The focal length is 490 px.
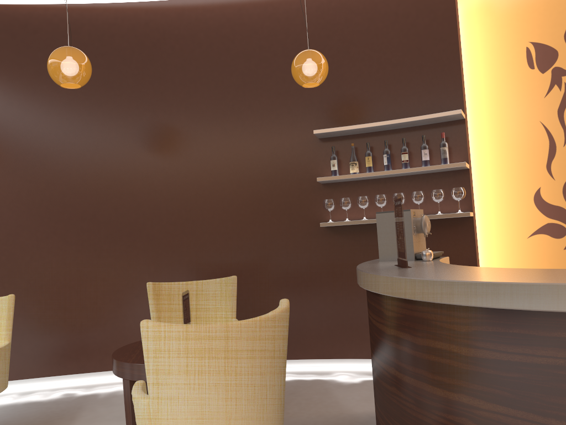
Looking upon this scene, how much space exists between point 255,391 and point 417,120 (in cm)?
299

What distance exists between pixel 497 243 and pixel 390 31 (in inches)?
92.0

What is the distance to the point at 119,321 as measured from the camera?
486 centimetres

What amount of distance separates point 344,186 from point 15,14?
12.1 feet

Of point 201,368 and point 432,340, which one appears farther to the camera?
point 432,340

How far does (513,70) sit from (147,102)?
12.0 feet

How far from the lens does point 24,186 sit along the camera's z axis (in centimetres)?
483

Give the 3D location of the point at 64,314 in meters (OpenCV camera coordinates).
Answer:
(-2.14, 1.00, 4.81)

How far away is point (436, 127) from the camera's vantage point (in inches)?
175

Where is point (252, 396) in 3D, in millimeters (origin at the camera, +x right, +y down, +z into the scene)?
(-130, 776, 2070)

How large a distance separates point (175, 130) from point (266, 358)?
3.36 meters

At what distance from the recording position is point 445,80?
174 inches

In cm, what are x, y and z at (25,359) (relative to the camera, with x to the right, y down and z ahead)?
(-249, 143, 474)

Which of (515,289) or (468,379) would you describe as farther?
(468,379)

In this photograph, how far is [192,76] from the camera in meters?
4.99

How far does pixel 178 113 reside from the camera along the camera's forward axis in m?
4.98

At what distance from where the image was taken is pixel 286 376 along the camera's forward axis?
181 inches

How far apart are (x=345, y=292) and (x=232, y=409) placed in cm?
280

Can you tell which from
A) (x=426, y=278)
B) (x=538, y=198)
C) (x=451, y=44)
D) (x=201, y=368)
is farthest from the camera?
(x=538, y=198)

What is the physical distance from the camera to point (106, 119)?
495cm

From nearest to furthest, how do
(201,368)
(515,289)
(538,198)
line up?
(515,289), (201,368), (538,198)

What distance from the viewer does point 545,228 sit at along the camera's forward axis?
184 inches
